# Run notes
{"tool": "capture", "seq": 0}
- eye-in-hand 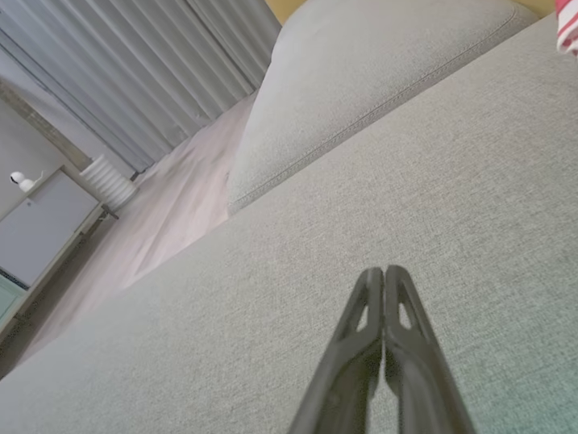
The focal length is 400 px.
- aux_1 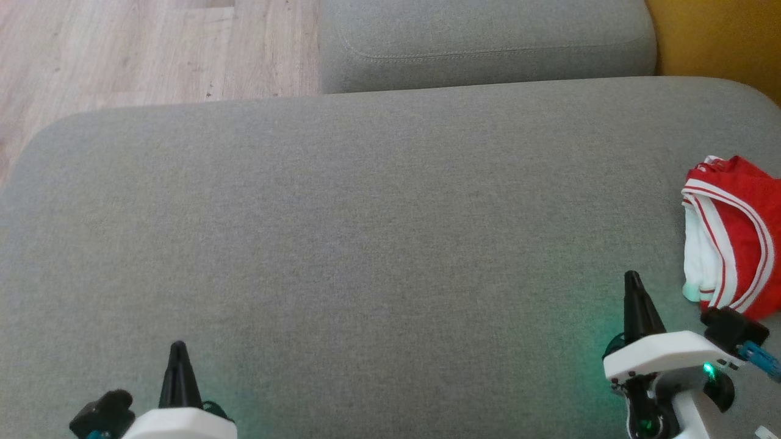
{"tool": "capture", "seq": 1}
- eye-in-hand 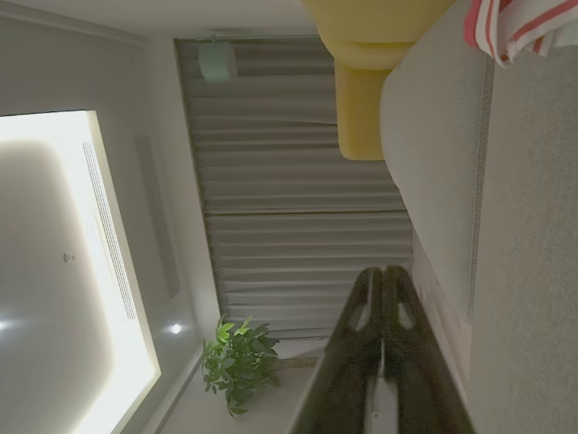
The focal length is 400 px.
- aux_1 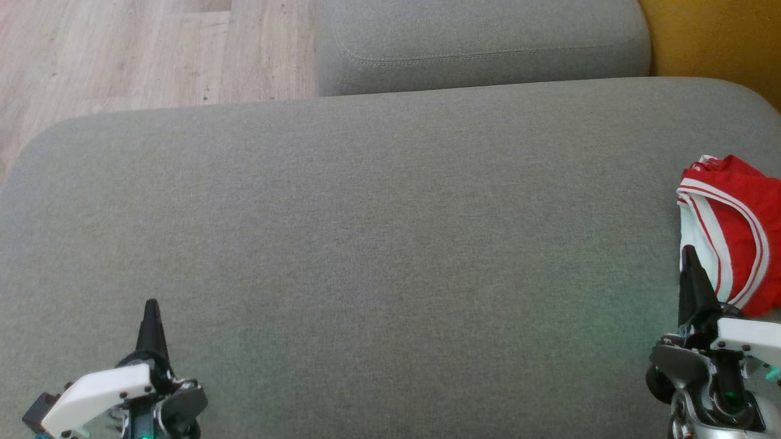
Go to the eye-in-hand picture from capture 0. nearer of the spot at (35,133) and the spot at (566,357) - The spot at (566,357).
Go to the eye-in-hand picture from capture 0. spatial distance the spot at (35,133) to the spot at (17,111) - 17.5 centimetres.
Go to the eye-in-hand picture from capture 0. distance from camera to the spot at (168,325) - 33.0 centimetres.
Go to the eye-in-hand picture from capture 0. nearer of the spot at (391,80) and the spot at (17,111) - The spot at (391,80).
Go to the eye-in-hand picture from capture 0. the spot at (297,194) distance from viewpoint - 37.0 centimetres.
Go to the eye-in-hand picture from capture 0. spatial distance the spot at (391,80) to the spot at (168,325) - 42.6 centimetres.
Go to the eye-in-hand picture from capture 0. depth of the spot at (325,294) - 22.8 centimetres.
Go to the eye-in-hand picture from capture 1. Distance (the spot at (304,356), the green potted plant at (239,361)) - 60.5 centimetres.
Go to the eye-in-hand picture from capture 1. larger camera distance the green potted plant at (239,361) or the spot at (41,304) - The green potted plant at (239,361).
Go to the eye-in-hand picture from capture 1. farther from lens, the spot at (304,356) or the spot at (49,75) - The spot at (304,356).
